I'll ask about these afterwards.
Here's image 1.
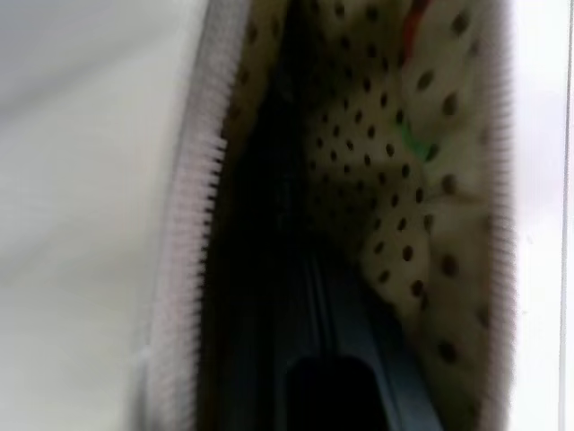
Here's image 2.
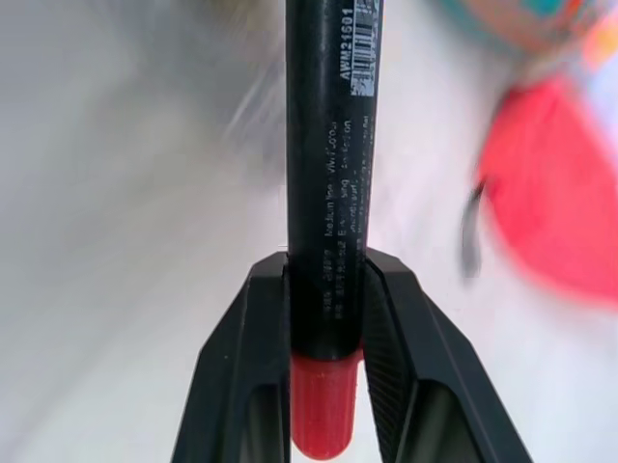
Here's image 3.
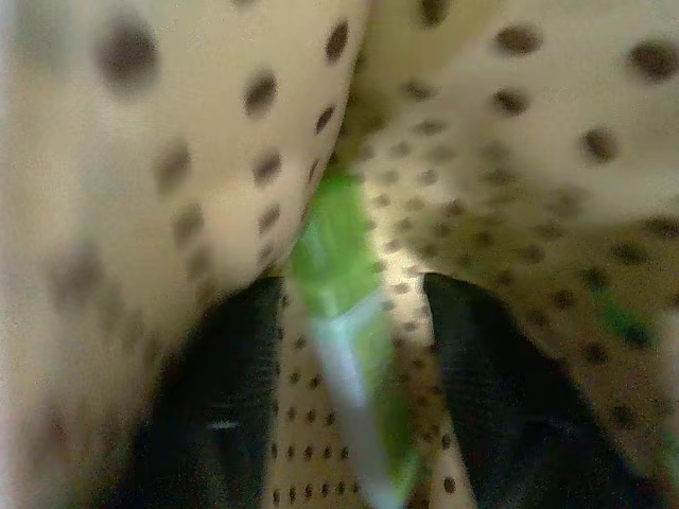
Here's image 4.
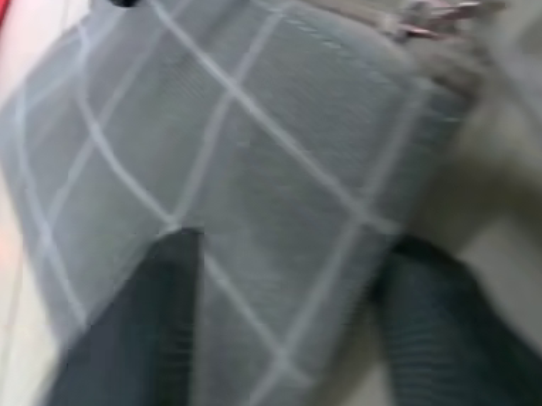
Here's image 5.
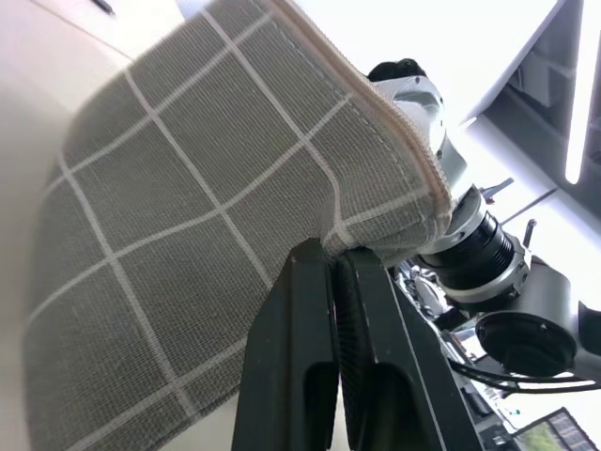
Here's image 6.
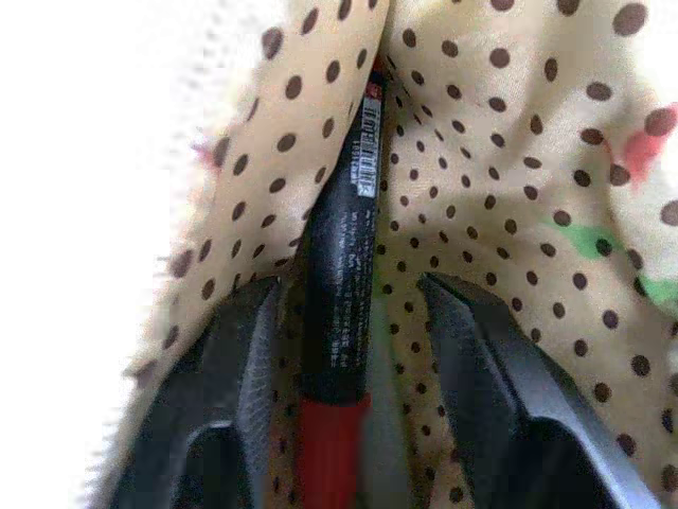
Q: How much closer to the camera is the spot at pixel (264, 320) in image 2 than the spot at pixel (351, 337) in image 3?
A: 47mm
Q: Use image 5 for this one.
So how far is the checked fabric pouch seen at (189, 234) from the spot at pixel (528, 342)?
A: 261mm
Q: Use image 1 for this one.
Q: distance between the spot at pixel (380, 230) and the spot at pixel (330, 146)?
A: 30mm
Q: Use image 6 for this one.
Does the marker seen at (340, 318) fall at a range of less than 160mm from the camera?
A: yes
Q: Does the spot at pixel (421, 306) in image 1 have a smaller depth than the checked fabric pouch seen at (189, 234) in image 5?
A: yes
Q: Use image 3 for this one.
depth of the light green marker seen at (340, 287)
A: 109mm
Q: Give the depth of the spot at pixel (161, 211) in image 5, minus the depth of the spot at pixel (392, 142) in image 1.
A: 44mm
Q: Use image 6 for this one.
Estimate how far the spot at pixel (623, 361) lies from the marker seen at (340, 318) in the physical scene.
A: 63mm
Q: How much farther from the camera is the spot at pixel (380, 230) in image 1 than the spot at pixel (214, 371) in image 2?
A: 20mm
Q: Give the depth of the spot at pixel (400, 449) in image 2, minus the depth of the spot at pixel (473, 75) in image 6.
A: -24mm
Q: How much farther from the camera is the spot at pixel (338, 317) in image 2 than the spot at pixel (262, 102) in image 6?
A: 21mm
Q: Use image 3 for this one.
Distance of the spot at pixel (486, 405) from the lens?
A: 66mm
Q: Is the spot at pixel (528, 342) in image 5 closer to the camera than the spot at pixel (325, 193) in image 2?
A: no
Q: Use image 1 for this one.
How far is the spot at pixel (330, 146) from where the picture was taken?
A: 98mm
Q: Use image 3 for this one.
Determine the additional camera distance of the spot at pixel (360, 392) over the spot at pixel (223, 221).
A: 53mm
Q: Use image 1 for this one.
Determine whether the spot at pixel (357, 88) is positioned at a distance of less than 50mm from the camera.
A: no
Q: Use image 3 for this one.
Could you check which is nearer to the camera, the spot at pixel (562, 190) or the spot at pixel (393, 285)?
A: the spot at pixel (562, 190)
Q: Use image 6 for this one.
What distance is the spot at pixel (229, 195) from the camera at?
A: 67mm
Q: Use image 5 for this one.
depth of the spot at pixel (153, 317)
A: 103mm
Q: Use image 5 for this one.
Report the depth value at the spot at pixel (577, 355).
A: 267mm
